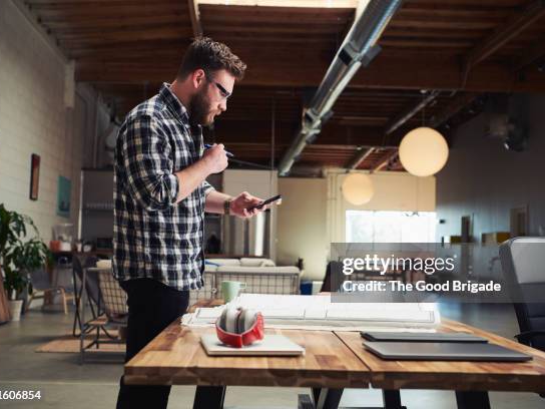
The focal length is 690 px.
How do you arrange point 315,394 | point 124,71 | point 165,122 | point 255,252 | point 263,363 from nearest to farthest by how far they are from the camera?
point 263,363
point 165,122
point 315,394
point 124,71
point 255,252

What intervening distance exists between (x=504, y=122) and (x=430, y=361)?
10263mm

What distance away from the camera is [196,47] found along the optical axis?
1758 mm

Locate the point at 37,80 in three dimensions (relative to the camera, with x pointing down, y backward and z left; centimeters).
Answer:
(-157, -872, 297)

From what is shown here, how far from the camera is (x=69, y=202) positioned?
10.9m

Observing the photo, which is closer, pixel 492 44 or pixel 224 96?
pixel 224 96

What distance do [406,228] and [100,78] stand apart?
45.4 ft

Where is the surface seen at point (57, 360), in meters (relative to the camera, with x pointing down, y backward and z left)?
(1.15, -5.07, 1.58)

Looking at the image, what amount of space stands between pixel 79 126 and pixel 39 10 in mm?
3246

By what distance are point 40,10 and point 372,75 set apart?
173 inches

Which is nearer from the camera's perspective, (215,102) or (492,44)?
(215,102)

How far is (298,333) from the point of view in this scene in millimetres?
1485

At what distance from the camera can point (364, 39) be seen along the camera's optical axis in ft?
21.7

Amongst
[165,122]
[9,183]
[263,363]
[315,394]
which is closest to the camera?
[263,363]

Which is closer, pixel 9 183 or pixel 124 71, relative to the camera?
pixel 9 183

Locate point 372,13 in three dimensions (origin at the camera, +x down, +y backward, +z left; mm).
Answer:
(-1662, -5992, -868)

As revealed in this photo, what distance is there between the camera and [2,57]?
739cm

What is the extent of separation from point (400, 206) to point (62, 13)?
14533 millimetres

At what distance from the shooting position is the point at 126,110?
13591 millimetres

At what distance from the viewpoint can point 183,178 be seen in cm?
155

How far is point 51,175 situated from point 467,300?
7.08 metres

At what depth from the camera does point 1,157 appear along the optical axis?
24.7 feet

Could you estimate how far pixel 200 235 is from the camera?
1.84m
